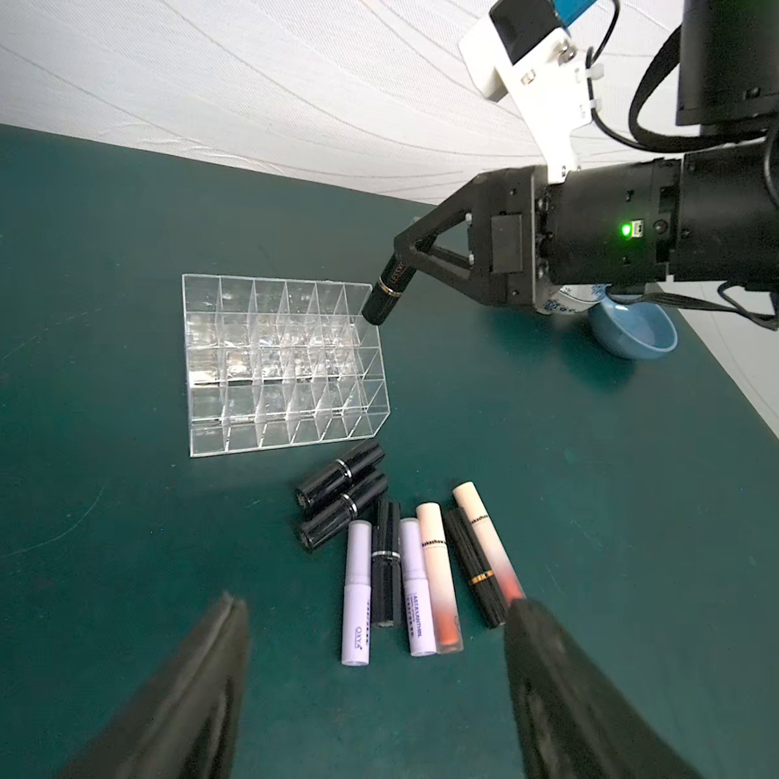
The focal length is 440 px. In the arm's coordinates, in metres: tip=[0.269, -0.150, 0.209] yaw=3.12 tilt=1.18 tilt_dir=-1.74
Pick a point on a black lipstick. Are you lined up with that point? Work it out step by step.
Black lipstick: at (385, 298)
Where the gripper would land if it went straight down: (258, 708)
Offset right in the image ≈ 0.036 m
Offset up in the image ≈ 0.203 m
Image right, in the arm's axes = (cos(yaw), sin(yaw)) = (cos(3.12), sin(3.12)) = (-1.000, 0.022)
Image up, in the arm's axes = (-sin(yaw), cos(yaw)) = (-0.022, -1.000)
Move = offset right × image right + offset up × image up = 0.036 × (-1.000, 0.022) + 0.203 × (-0.022, -1.000) = (-0.040, -0.202) m
Goal = tip + move = (0.269, -0.150) + (-0.040, -0.202) = (0.229, -0.352) m
Distance to move = √((-0.040)² + (-0.202)²) = 0.206 m
Lined up (within 0.02 m)? 0.206 ≥ 0.02, so no
